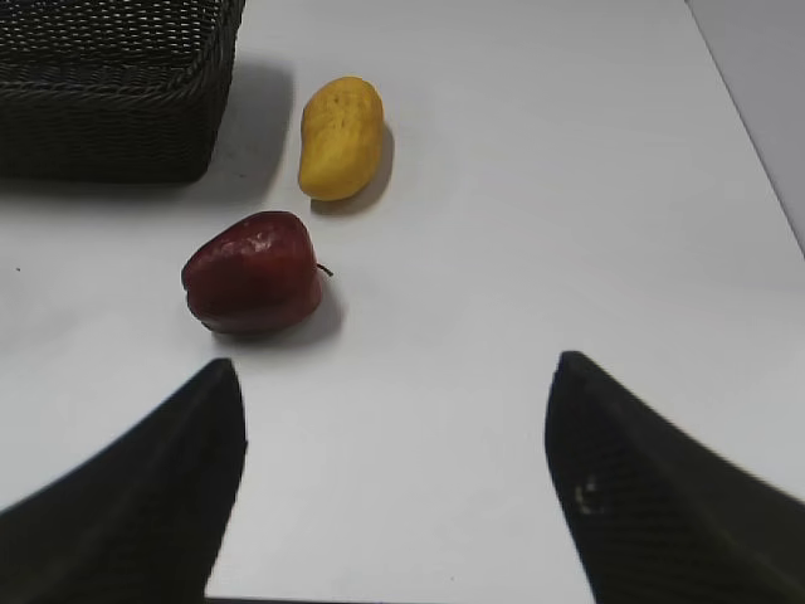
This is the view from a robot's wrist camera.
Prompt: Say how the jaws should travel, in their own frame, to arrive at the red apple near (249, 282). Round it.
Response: It's 8 cm left, 7 cm down and 22 cm forward.

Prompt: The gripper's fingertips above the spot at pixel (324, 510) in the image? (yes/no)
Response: Yes.

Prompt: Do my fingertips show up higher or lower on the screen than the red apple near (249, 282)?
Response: In the image, the fingertips appear lower than the red apple near (249, 282).

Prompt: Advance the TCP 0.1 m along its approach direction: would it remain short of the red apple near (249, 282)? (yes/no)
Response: yes

